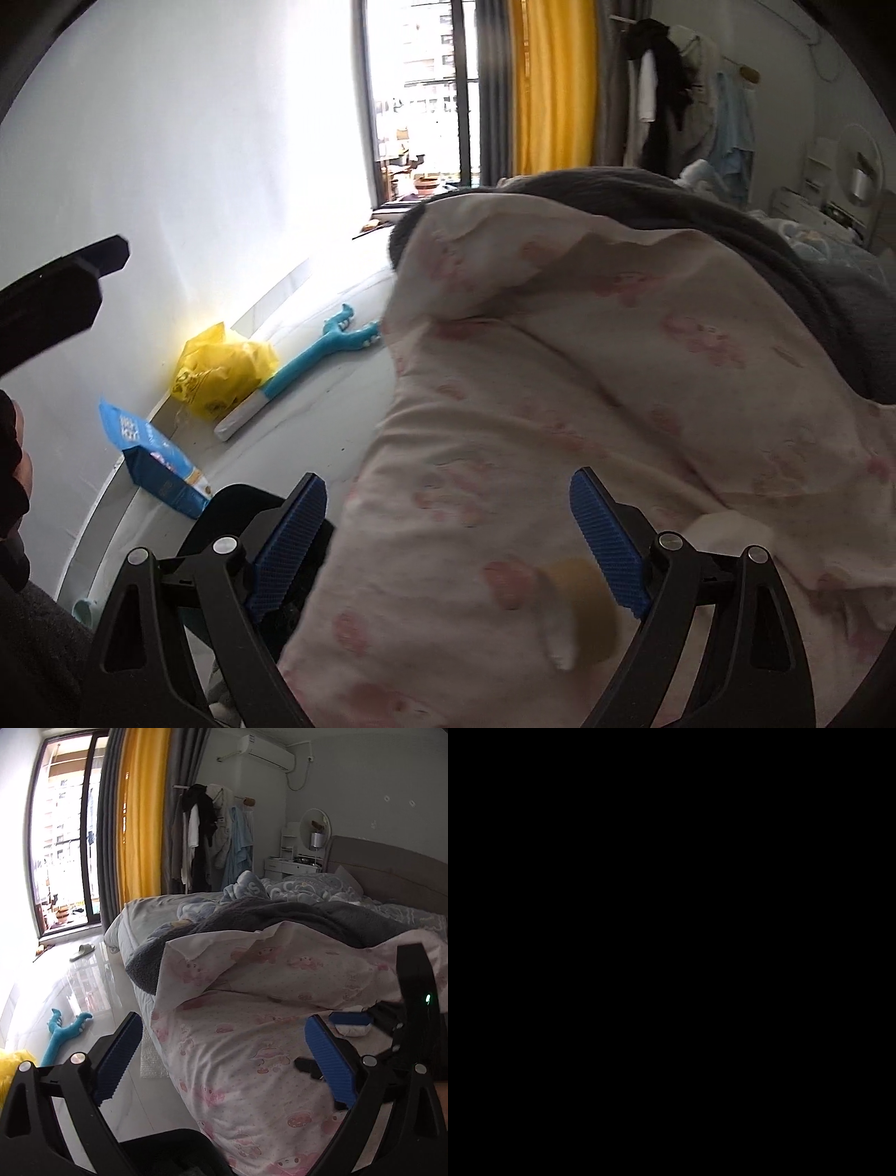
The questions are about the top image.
| far object the crumpled yellow plastic bag at [221, 372] vs pixel [629, 135] | pixel [629, 135] |
| far object pixel [743, 375] vs the blue printed pouch at [156, 458] | the blue printed pouch at [156, 458] |
| far object pixel [164, 493] vs pixel [258, 456] | pixel [258, 456] |
